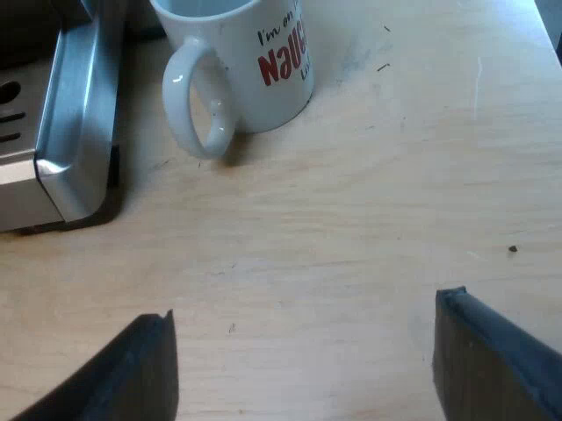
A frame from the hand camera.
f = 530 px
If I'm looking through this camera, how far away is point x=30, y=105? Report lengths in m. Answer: 0.329
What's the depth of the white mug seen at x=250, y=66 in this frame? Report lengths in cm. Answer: 30.8
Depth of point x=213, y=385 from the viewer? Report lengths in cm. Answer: 27.9
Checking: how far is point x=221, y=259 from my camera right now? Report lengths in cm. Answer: 31.6
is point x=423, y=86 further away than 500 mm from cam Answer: no
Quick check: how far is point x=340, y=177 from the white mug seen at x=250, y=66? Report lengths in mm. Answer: 85
